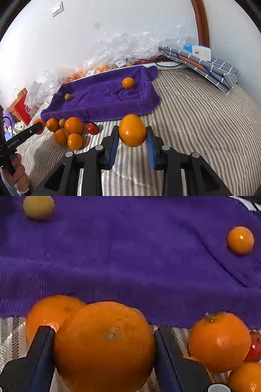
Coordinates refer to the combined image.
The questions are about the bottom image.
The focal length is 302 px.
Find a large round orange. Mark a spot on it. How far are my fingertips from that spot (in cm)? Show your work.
Where the fingertips would meet: pixel (103, 335), depth: about 13.1 cm
Large round orange: pixel (105, 349), depth: about 10.4 cm
Ahead = object depth - fingertip depth = 10.4 - 13.1 = -2.7 cm
Right of the fingertips: about 0.1 cm
Down from the fingertips: about -0.2 cm
Distance = sqrt(ahead^2 + right^2 + down^2) = sqrt((-2.7)^2 + 0.1^2 + (-0.2)^2) = 2.7 cm
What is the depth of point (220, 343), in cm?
17.0
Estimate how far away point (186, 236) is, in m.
0.324
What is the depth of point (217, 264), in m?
0.296
